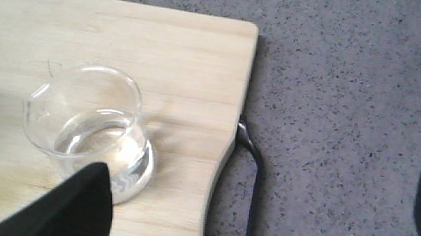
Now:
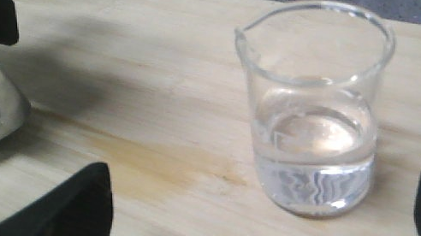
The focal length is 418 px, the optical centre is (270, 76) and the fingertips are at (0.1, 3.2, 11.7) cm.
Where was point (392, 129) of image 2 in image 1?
[172, 122]
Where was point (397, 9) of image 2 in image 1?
out of view
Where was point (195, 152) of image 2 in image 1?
[16, 169]
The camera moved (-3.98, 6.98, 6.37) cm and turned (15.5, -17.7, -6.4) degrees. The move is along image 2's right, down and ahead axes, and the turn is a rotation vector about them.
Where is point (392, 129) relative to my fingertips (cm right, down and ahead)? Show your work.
Match in image 1: (172, 122)
Lens distortion: small
With the camera's turn undone = (172, 122) rotated by (-15.5, 17.7, 6.4) degrees = (290, 236)
Parallax in y = 236 - 129 = 107 px
Pixels from centre = 236 - 76 = 160 px
Depth = (focal length * move down - pixels from centre * move ahead) / parallax = (418 * 6.98 - 160 * 6.37) / 107 = (2917.64 - 1019.2) / 107 = 1898.44 / 107 = 17.7 cm
Right of the camera = (x - centre x) * depth / focal length = (392 - 270) * 17.7 / 418 = 5.2 cm
Down from the camera = (y - centre y) * depth / focal length = (129 - 76) * 17.7 / 418 = 2.2 cm
From the fingertips = (right, down, depth) - fingertips = (5.2, 2.2, 17.7) - (0.1, 3.2, 11.7) = (5.1, -1.0, 6.0) cm
Between the fingers? no
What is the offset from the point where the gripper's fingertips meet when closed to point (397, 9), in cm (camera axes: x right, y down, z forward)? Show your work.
Match in image 1: out of view, so can't triangulate
Depth: about 30.5 cm
Right of the camera = (x - centre x) * depth / focal length = (397 - 270) * 30.5 / 418 = 9.3 cm
Down from the camera = (y - centre y) * depth / focal length = (9 - 76) * 30.5 / 418 = -4.9 cm
From the fingertips = (right, down, depth) - fingertips = (9.3, -4.9, 30.5) - (0.1, 3.2, 11.7) = (9.2, -8.1, 18.8) cm
Between the fingers? no
